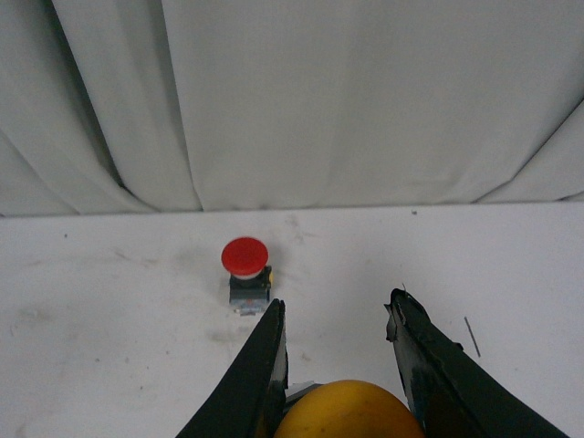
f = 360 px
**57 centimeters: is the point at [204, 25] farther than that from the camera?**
No

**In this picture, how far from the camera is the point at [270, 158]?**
About 34.1 centimeters

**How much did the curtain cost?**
I can't tell the curtain's price from the photo.

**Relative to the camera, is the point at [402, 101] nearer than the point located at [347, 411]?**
No

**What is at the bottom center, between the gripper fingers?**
It is a rounded orange object, only partly in view.

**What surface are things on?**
A white, slightly scuffed tabletop.

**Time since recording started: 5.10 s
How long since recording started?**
It has been 5.10 s since recording started.

